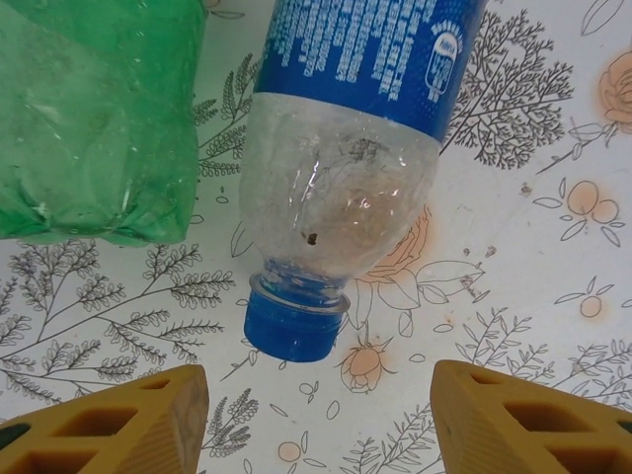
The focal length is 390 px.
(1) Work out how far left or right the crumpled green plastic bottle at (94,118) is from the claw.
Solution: Looks like 5.0 cm left.
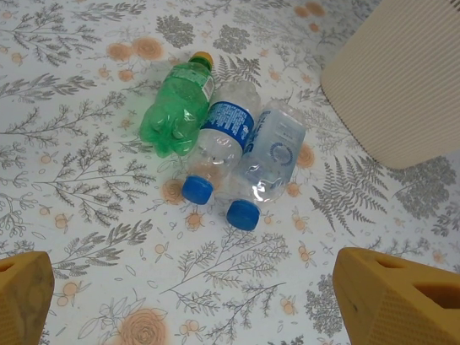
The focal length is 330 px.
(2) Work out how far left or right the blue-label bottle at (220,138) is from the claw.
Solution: Looks like 3.2 cm right.
